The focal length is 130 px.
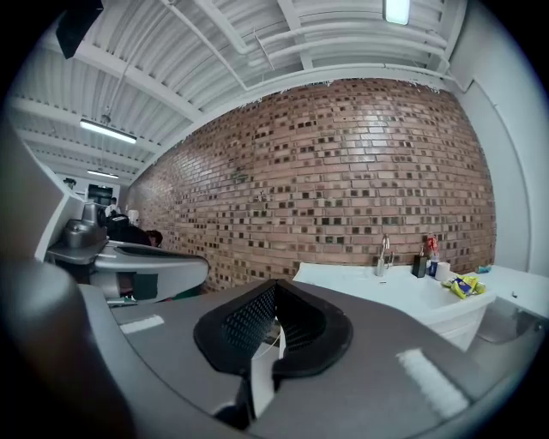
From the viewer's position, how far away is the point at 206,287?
120.3 centimetres

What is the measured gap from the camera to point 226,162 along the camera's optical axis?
121.4cm

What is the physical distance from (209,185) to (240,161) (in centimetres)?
44.4

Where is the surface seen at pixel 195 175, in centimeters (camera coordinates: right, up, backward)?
(-101.1, 52.2, -142.2)

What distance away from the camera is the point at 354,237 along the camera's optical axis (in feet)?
2.442

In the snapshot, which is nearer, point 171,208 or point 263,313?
point 263,313

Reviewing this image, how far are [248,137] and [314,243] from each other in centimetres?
113.2

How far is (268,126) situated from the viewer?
1.057 m

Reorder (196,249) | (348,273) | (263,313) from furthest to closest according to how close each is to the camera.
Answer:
(196,249) > (348,273) > (263,313)

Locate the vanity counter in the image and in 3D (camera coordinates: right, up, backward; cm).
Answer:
(377, 283), at (56.1, -36.7, -55.8)

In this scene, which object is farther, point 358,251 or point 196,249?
point 196,249

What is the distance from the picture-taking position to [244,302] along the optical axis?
0.071 meters

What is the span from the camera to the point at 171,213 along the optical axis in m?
1.587

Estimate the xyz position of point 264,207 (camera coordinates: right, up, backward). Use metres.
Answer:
(-0.089, 0.078, -1.001)

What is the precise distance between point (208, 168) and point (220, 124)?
0.609 meters

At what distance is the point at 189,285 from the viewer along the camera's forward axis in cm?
9.0

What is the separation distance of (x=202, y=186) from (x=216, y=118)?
98.6 cm

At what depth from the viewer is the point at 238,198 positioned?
1112 millimetres
